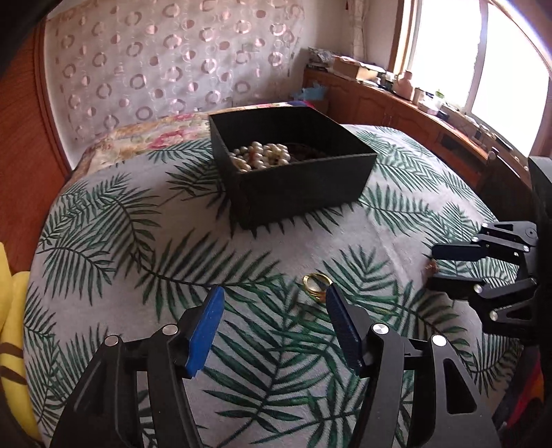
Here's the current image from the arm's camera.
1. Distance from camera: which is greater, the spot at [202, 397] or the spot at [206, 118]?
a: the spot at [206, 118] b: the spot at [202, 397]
a
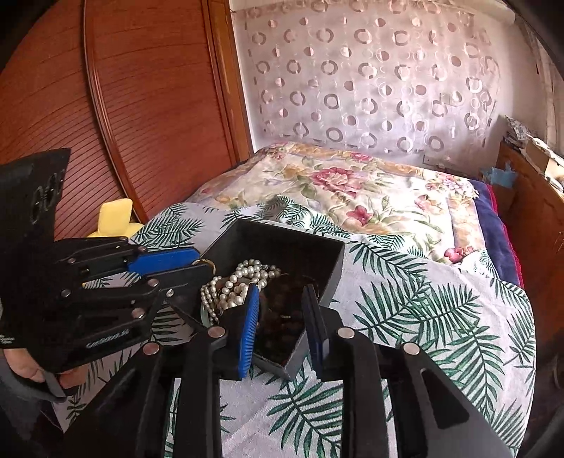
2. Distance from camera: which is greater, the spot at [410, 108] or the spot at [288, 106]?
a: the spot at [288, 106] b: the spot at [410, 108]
a
